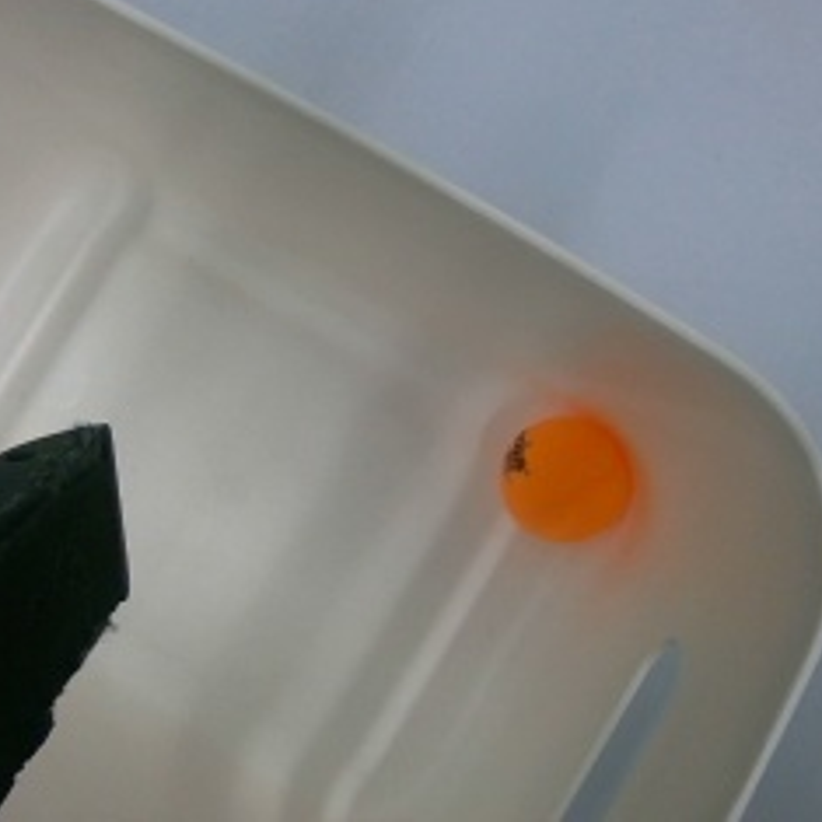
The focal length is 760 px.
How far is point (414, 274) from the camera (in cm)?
26.0
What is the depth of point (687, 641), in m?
0.161
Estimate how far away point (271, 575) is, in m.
0.274
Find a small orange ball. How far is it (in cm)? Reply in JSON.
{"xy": [568, 473], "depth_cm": 26.3}
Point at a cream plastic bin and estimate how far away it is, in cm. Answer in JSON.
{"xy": [264, 334], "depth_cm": 28.0}
